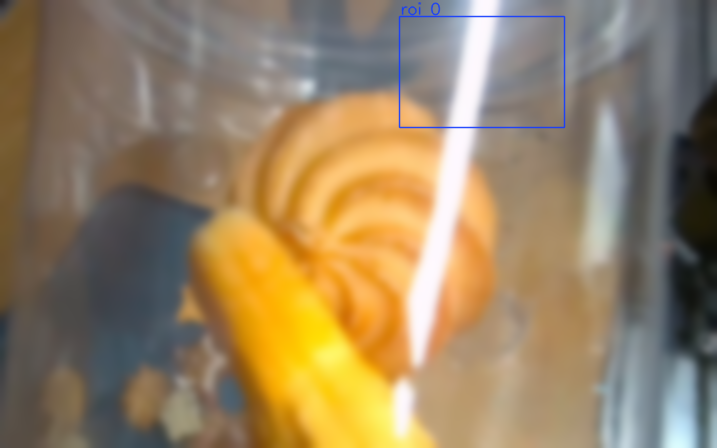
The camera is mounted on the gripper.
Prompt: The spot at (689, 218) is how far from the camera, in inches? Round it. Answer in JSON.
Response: {"estimate_in": 17}

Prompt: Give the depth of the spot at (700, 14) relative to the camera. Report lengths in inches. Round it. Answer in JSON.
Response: {"estimate_in": 25}

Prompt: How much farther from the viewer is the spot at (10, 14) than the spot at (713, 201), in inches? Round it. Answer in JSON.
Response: {"estimate_in": 8}

